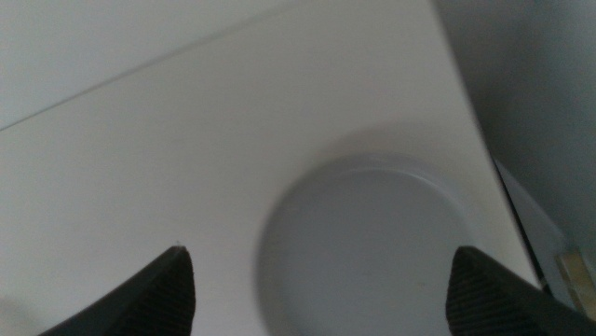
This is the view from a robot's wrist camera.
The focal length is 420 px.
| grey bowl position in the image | 367,248 |
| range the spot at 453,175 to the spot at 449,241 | 0.052 m. |
